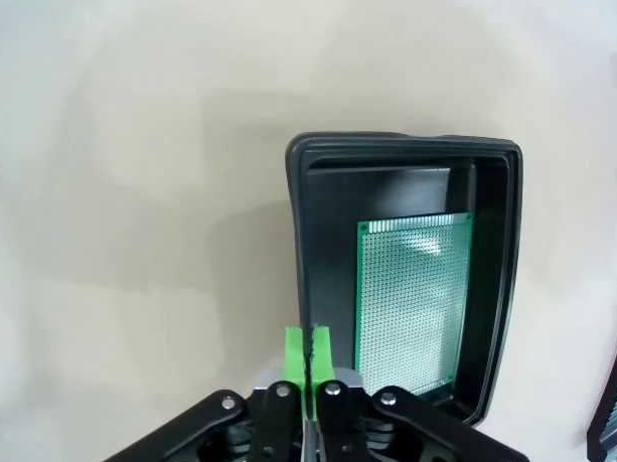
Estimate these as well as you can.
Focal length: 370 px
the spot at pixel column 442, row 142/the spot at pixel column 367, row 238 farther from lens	spot at pixel column 367, row 238
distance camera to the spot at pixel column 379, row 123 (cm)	18.4
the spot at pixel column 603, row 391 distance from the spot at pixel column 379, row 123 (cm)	39.8
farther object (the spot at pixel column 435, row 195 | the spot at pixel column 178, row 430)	spot at pixel column 435, row 195
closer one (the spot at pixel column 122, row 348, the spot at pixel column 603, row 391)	spot at pixel column 122, row 348
